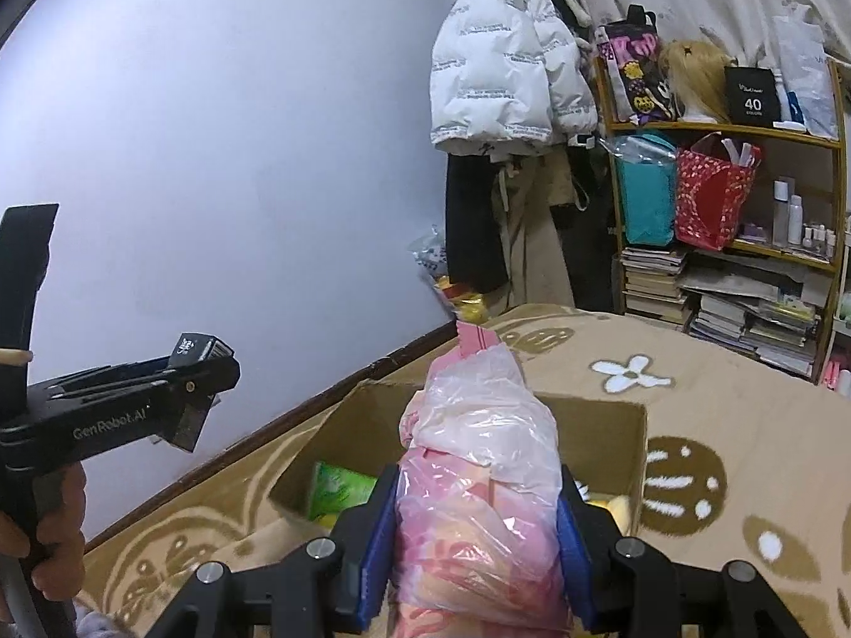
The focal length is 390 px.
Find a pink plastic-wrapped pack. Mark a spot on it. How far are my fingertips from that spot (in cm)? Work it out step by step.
Where the fingertips would meet: pixel (478, 481), depth: about 12.9 cm
Pink plastic-wrapped pack: pixel (480, 524), depth: about 9.1 cm
Forward = object depth - fingertip depth = 9.1 - 12.9 = -3.8 cm
Right of the fingertips: about 0.0 cm
Down from the fingertips: about 0.0 cm
Distance = sqrt(forward^2 + right^2 + down^2) = sqrt((-3.8)^2 + 0.0^2 + 0.0^2) = 3.8 cm
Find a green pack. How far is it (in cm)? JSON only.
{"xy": [336, 489], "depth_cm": 26.7}
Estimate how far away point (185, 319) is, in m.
0.89
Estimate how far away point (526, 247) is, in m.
1.18
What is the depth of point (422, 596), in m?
0.08
